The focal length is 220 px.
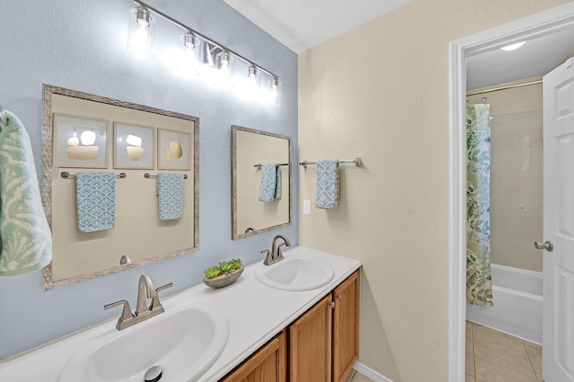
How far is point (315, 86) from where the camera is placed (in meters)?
1.83

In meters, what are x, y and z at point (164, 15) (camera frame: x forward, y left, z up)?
(1.06, 0.57, 0.82)

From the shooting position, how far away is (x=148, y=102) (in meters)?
1.05

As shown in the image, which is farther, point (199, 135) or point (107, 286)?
point (199, 135)

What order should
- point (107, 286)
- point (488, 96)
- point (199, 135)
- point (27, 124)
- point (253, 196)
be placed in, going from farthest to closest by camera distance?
point (488, 96) > point (253, 196) > point (199, 135) > point (107, 286) > point (27, 124)

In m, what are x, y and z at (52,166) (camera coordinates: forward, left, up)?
(0.81, 0.85, 0.09)

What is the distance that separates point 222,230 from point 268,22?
143cm

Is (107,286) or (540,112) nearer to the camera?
(107,286)

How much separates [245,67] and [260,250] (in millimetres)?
1253

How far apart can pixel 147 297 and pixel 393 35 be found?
1.96 meters

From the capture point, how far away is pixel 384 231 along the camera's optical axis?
1507mm

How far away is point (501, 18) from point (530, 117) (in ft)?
5.91

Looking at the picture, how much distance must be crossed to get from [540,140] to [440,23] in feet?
6.34

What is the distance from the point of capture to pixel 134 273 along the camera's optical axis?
100 cm

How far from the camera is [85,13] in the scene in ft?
2.88

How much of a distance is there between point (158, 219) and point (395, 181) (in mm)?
1390

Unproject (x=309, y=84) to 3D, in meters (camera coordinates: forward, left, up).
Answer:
(1.86, -0.18, 0.87)

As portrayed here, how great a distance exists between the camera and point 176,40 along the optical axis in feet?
3.75

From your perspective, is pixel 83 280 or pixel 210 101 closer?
pixel 83 280

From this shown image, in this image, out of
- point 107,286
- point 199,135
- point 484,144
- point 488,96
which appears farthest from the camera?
point 488,96

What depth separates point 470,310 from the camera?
2171 mm

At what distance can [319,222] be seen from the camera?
1811 millimetres

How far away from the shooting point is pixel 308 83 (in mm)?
1864
